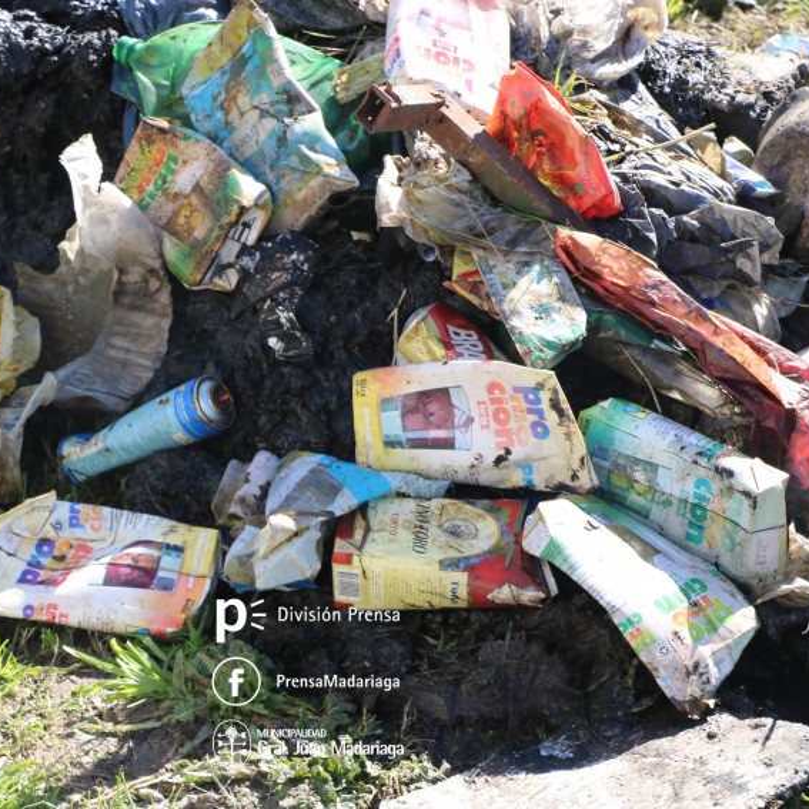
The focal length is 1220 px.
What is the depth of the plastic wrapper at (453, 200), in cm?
291.0
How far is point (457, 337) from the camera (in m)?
2.865
